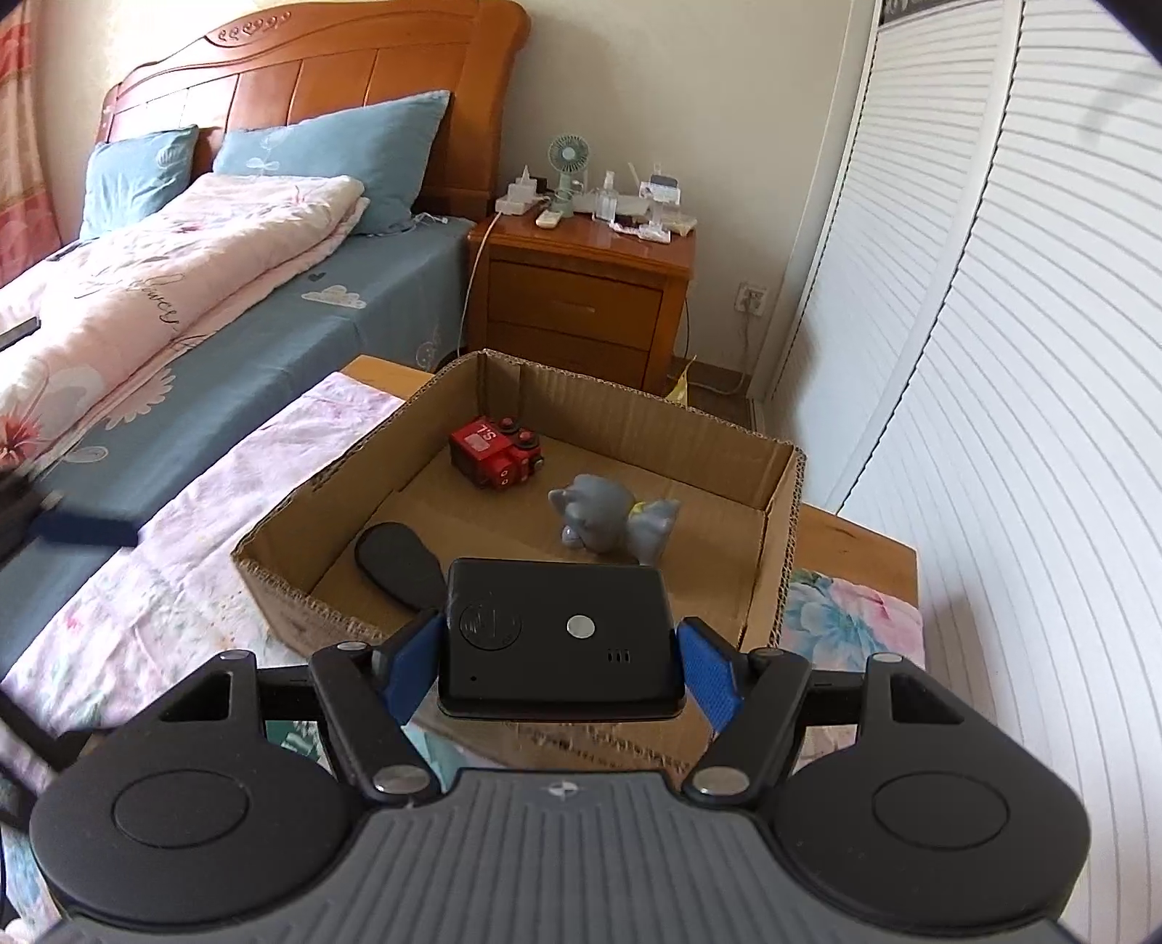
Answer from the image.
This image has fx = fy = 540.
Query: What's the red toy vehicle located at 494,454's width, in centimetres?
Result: Around 6.4 centimetres
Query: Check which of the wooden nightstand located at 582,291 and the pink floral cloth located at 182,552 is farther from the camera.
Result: The wooden nightstand
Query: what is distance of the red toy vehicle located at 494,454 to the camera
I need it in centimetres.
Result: Around 35.6 centimetres
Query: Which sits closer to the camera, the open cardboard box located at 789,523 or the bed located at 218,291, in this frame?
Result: The open cardboard box
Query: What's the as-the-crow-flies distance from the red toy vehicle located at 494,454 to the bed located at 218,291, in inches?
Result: Around 27.3 inches
